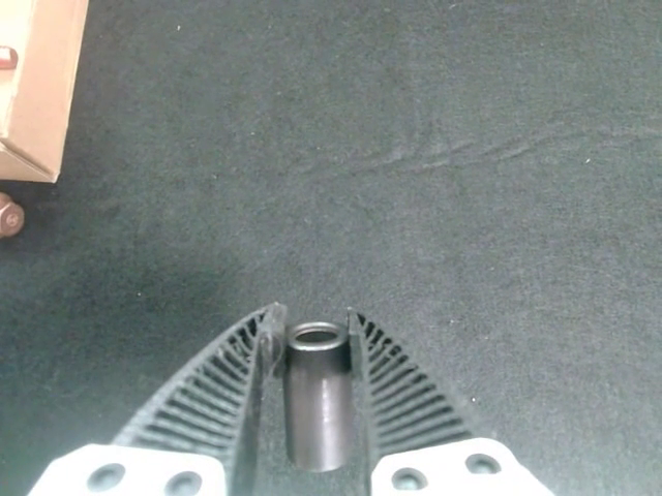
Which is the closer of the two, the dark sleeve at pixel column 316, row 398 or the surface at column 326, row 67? the dark sleeve at pixel column 316, row 398
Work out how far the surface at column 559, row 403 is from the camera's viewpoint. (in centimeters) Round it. around 20 centimeters
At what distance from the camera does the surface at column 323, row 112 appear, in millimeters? around 232 millimeters
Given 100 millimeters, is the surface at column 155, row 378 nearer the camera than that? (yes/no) no
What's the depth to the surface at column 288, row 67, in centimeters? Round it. around 24 centimeters
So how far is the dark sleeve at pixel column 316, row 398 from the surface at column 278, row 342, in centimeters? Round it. around 2 centimeters
